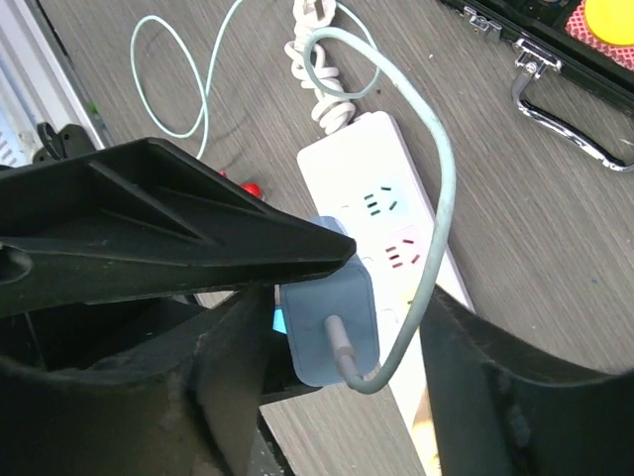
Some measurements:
Query: Depth comparison between the pale blue plug at pixel [324, 312] and the white power strip at pixel [377, 188]: which is farther?
(A) the white power strip
(B) the pale blue plug
Result: (A)
Query: Depth comparison between the spot at [582, 40] and the spot at [461, 430]: which is farther?
(A) the spot at [582, 40]
(B) the spot at [461, 430]
Result: (A)
Query: Depth comparison between the spot at [428, 360] and the spot at [468, 201]: which is farther?
(A) the spot at [428, 360]
(B) the spot at [468, 201]
Result: (B)
Query: For this image, determine the depth of the spot at [497, 32].
(A) 440 mm
(B) 268 mm
Result: (B)
Query: What depth would a depth sensor at the camera report for the spot at [397, 255]?
(A) 144 mm
(B) 668 mm
(C) 310 mm
(D) 67 mm
Result: (C)
Query: what is distance of the spot at [590, 216] to the camera
(A) 74 mm
(B) 145 mm
(C) 287 mm
(D) 37 mm
Result: (C)
Query: Measure the pale blue plug at pixel [324, 312] to the white power strip at pixel [377, 188], straight line.
(A) 341 mm
(B) 202 mm
Result: (B)
